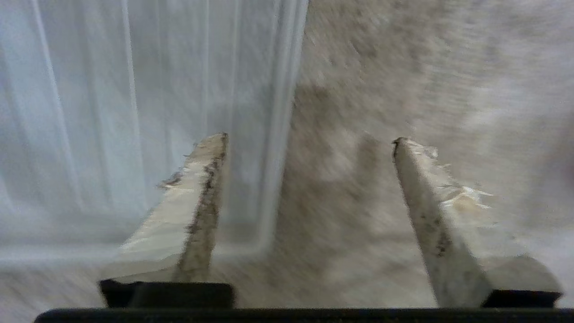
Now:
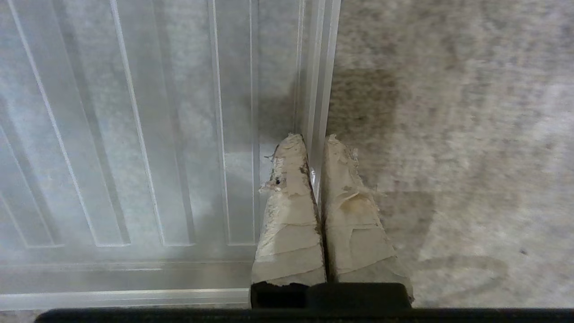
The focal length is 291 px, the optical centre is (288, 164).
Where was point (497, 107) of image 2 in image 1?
[454, 105]
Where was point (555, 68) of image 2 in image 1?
[492, 79]
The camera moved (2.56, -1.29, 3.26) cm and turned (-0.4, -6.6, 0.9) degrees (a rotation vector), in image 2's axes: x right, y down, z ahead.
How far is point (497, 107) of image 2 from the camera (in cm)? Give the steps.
Same point in image 1: (454, 105)
Lens distortion: small
Without the rotation = (454, 105) rotated by (0.4, 6.6, -0.9) degrees = (501, 95)
Parallax in y = 95 - 107 = -12 px
Pixels from centre = 95 - 164 = -69 px
Depth = (focal length · move down - pixels from centre · move ahead) / parallax = (291 · (-1.29) - (-69) · 3.26) / (-12) = (-375.39 - (-224.94)) / (-12) = -150.45 / (-12) = 12.5 cm
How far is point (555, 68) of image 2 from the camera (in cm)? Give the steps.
Same point in image 1: (492, 79)
Lens distortion: small
Without the rotation = (492, 79) rotated by (0.4, 6.6, -0.9) degrees = (546, 65)
Parallax in x = 546 - 555 = -9 px, too small to triangulate
Depth by eye ≈ 12.3 cm
